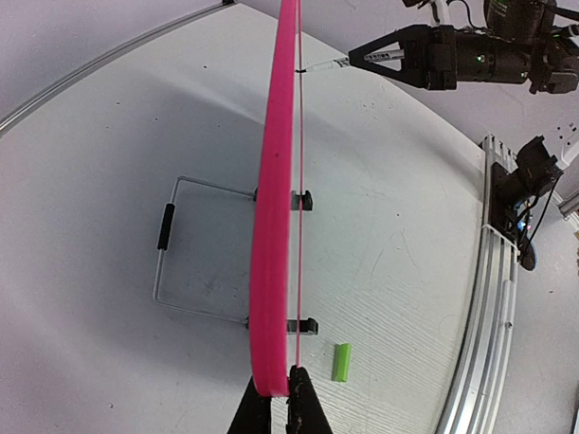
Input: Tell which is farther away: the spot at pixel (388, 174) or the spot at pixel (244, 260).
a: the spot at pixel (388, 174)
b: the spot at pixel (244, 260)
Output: a: the spot at pixel (388, 174)
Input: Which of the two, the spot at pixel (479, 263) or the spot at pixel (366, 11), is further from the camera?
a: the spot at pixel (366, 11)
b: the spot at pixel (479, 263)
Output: a: the spot at pixel (366, 11)
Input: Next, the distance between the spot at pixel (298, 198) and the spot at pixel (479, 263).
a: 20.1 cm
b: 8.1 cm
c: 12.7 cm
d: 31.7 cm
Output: d: 31.7 cm
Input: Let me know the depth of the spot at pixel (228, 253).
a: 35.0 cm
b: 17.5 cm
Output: a: 35.0 cm
